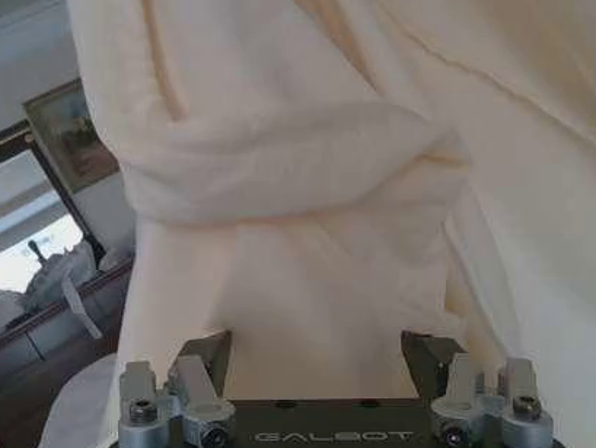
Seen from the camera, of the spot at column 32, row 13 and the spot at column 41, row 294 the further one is the spot at column 32, row 13.
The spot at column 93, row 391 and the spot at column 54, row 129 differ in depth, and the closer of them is the spot at column 93, row 391.
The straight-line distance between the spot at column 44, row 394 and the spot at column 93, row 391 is 1.86 metres.
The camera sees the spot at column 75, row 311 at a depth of 2.85 metres.
